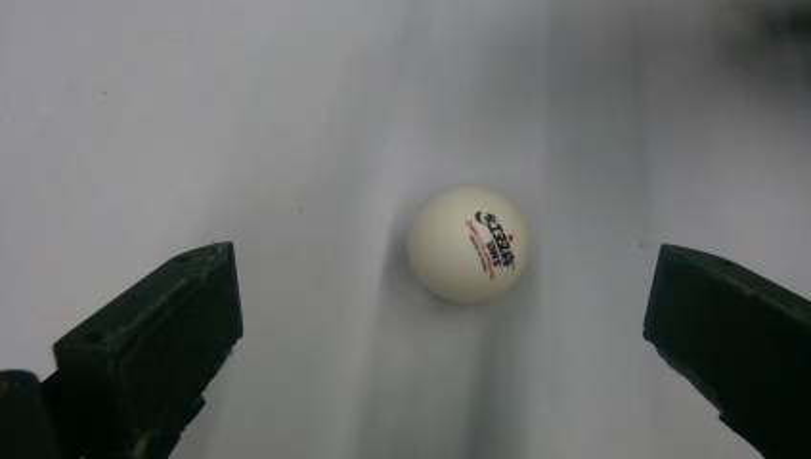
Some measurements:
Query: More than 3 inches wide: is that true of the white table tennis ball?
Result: nope
